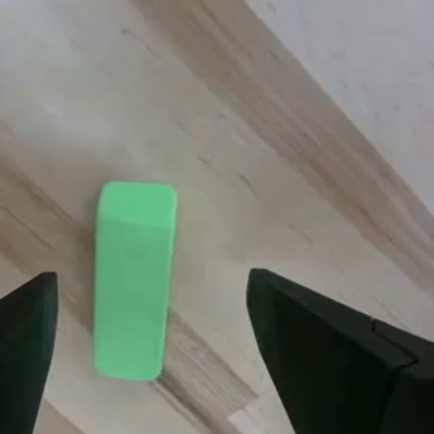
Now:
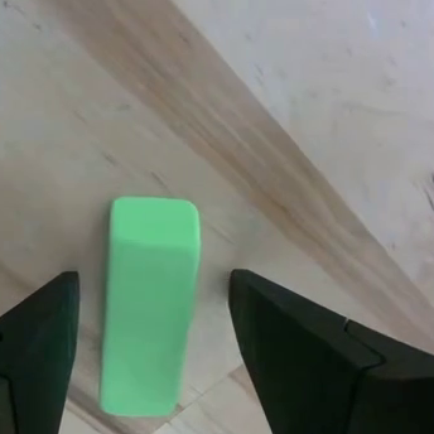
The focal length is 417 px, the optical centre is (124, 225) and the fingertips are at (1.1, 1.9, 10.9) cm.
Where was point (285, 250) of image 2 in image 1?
[364, 250]
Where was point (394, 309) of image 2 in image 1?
out of view
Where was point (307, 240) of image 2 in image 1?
[385, 241]
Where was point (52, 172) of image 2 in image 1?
[151, 170]
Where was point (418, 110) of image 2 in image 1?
out of view
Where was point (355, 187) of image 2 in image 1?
out of view
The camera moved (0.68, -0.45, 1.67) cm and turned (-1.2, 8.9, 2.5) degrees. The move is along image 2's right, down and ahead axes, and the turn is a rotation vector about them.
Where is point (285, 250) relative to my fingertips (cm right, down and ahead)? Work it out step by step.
Match in image 1: (364, 250)
Lens distortion: small
Without the rotation = (364, 250) rotated by (1.2, -8.9, -2.5) degrees = (285, 231)
Shift in y = 231 - 250 = -19 px
Pixels from centre = 231 - 225 = 6 px
Depth = (focal length * move down - pixels from centre * move ahead) / shift = (417 * (-0.45) - 6 * 1.67) / (-19) = (-187.65 - 10.02) / (-19) = -197.67 / (-19) = 10.4 cm
Right of the camera = (x - centre x) * depth / focal length = (285 - 124) * 10.4 / 417 = 4.0 cm
Down from the camera = (y - centre y) * depth / focal length = (250 - 225) * 10.4 / 417 = 0.6 cm
From the fingertips = (right, down, depth) - fingertips = (4.0, 0.6, 10.4) - (1.1, 1.9, 10.9) = (2.9, -1.3, -0.5) cm
If I closed now, would that point be between the fingertips? maybe
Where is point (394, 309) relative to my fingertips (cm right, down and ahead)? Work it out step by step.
Match in image 1: out of view, so can't triangulate
Estimated depth: about 11.8 cm
Right of the camera: about 7.8 cm
Down from the camera: about 2.4 cm
From the fingertips = (right, down, depth) - fingertips = (7.8, 2.4, 11.8) - (1.1, 1.9, 10.9) = (6.7, 0.5, 0.9) cm
If I closed now, would that point be between the fingertips? no
